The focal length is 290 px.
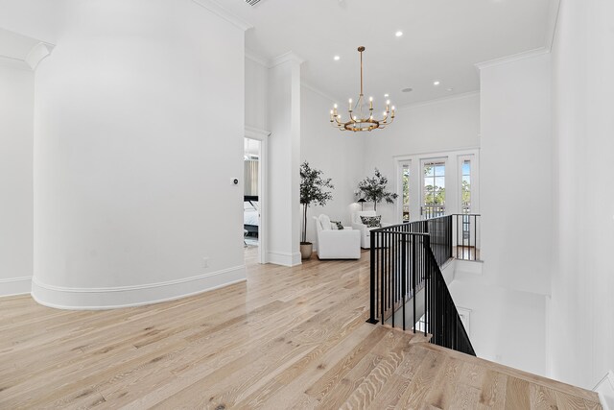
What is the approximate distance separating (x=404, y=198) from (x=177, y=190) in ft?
20.5

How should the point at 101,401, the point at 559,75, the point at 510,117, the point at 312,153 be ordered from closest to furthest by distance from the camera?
the point at 101,401 → the point at 559,75 → the point at 510,117 → the point at 312,153

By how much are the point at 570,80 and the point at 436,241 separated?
3.02 m

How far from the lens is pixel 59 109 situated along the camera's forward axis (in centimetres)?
322

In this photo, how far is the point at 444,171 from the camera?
7590mm

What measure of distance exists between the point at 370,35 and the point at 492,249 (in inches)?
172

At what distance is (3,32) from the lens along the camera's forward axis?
2936mm

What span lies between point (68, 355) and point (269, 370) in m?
1.56

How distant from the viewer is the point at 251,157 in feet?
36.4

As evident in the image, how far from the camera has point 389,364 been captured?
2.08m

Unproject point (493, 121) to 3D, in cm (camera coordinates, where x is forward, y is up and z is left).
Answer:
(545, 154, -345)

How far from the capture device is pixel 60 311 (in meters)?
3.10

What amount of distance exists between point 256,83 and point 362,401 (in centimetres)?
518

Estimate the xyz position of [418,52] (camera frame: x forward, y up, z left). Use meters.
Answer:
(5.23, 2.71, -1.98)

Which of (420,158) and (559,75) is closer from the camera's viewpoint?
(559,75)

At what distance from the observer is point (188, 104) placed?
12.2ft

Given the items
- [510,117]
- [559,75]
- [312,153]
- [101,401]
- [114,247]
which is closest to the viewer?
[101,401]

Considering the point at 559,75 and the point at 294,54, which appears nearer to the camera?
the point at 559,75

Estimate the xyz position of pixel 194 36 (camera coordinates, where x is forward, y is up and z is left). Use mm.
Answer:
(3787, 2157, 1448)

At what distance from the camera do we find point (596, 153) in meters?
2.04

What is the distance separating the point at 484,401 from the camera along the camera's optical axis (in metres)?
1.68

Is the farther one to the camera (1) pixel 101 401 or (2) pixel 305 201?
(2) pixel 305 201

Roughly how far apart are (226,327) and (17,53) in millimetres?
3881
